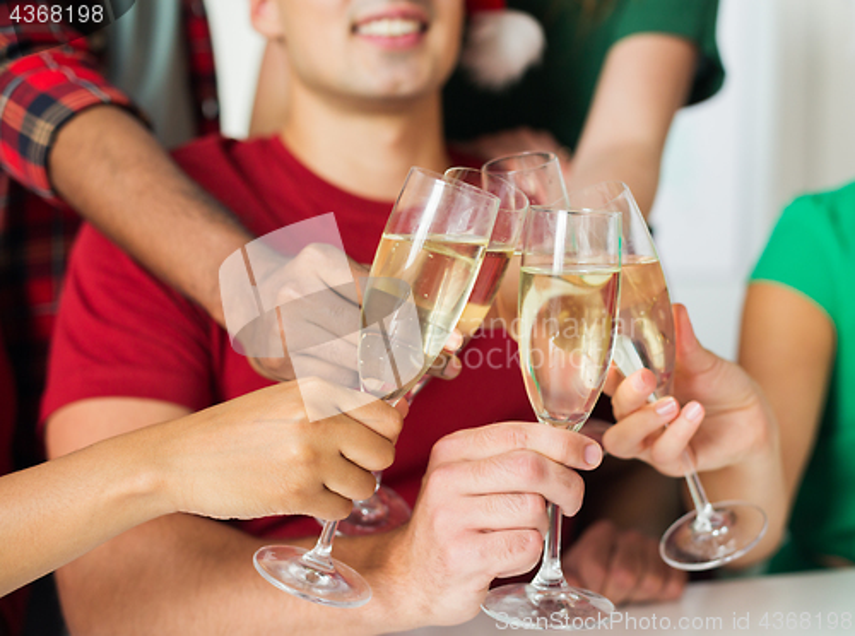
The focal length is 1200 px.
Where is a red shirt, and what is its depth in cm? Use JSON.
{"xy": [200, 353], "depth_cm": 89.2}
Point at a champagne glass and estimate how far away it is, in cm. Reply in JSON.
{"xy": [397, 339], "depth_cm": 63.4}
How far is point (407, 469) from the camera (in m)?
0.884
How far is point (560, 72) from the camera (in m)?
1.142
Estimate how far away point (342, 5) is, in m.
0.930
